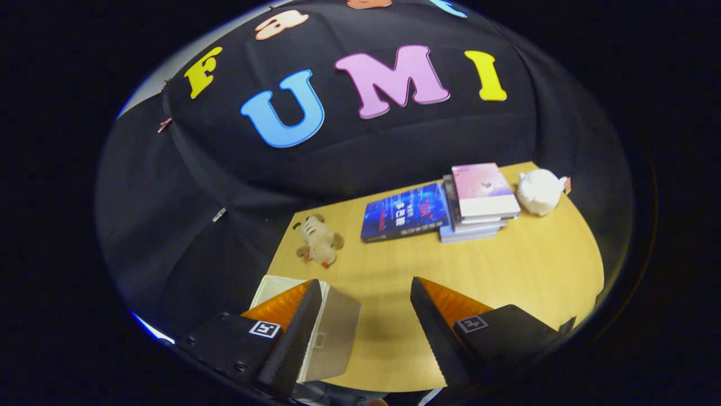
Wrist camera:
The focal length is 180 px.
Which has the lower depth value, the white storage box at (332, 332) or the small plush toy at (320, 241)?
the white storage box
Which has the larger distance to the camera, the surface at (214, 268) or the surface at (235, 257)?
the surface at (235, 257)
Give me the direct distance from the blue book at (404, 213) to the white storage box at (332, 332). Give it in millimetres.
423 mm
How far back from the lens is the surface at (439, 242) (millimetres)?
480 mm
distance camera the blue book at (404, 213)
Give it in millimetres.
559 mm
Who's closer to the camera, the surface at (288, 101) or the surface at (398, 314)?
the surface at (398, 314)
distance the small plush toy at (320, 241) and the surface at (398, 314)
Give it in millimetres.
363 mm
